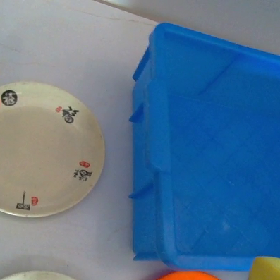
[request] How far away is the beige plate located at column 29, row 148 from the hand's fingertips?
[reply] It's 8.9 in.
